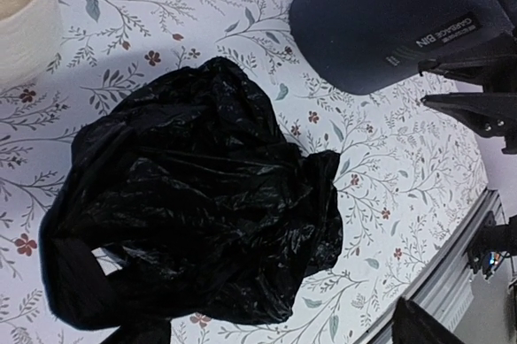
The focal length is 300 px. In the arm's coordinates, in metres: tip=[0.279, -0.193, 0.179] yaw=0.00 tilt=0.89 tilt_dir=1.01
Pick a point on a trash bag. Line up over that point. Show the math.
Trash bag: at (244, 192)
Spot straight below the gripper: (169, 272)
Offset right in the image ≈ 0.013 m
Offset up in the image ≈ 0.054 m
Image right, in the arm's axes = (cos(yaw), sin(yaw)) = (cos(0.00), sin(0.00)) = (1.000, 0.000)
Image up, in the arm's axes = (-sin(yaw), cos(yaw)) = (0.000, 1.000)
Move = offset right × image right + offset up × image up = 0.013 × (1.000, 0.000) + 0.054 × (0.000, 1.000) = (0.013, 0.054) m
Target = tip + move = (0.279, -0.193) + (0.013, 0.054) = (0.292, -0.139) m
Length of the move = √(0.013² + 0.054²) = 0.056 m
Lined up before moving (within 0.02 m)? 0.056 ≥ 0.02, so no
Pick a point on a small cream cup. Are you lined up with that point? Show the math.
Small cream cup: at (28, 61)
Spot straight below the gripper: (169, 272)
Offset right in the image ≈ -0.148 m
Offset up in the image ≈ 0.153 m
Image right, in the arm's axes = (cos(yaw), sin(yaw)) = (cos(0.00), sin(0.00)) = (1.000, 0.000)
Image up, in the arm's axes = (-sin(yaw), cos(yaw)) = (0.000, 1.000)
Move = offset right × image right + offset up × image up = -0.148 × (1.000, 0.000) + 0.153 × (0.000, 1.000) = (-0.148, 0.153) m
Target = tip + move = (0.279, -0.193) + (-0.148, 0.153) = (0.131, -0.040) m
Length of the move = √((-0.148)² + 0.153²) = 0.213 m
Lined up (within 0.02 m)? 0.213 ≥ 0.02, so no
